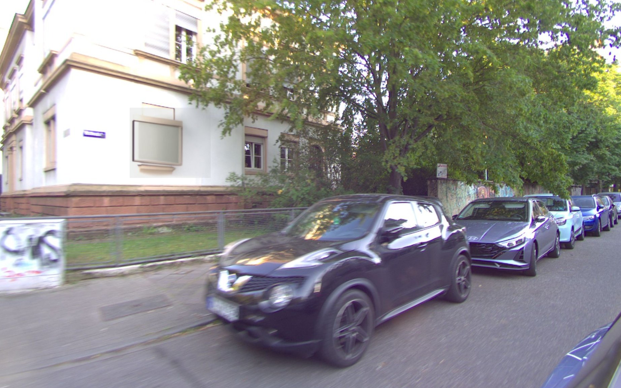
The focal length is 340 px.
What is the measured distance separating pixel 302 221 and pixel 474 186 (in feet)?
48.5

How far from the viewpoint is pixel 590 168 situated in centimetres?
2443

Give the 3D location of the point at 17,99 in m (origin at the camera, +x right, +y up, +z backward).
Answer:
(-16.34, 5.07, -18.50)

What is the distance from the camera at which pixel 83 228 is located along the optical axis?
9.42 meters

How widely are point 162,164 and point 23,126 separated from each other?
1147 cm

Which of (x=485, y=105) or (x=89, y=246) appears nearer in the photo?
(x=89, y=246)

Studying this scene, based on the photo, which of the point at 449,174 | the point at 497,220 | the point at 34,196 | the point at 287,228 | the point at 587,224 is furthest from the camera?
the point at 449,174

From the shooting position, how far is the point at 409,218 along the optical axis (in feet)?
14.8

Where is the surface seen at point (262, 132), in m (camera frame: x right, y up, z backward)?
(-2.18, 2.67, -15.12)

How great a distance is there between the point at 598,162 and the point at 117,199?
30.2 meters

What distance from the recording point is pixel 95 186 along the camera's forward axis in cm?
962

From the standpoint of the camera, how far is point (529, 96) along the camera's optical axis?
7350 mm

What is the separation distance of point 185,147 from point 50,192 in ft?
14.7

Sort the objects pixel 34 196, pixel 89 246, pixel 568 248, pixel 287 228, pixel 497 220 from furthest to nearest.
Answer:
pixel 34 196, pixel 568 248, pixel 89 246, pixel 497 220, pixel 287 228

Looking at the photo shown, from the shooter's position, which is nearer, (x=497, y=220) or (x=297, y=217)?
(x=297, y=217)

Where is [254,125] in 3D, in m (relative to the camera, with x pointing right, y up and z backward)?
(-2.47, 2.94, -14.77)

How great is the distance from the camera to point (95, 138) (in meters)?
9.70

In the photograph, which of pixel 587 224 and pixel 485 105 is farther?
pixel 587 224

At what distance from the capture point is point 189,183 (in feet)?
39.1

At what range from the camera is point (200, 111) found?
12183 mm

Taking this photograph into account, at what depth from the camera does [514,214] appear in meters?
7.73

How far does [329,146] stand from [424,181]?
6.56m

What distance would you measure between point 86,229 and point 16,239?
4747mm
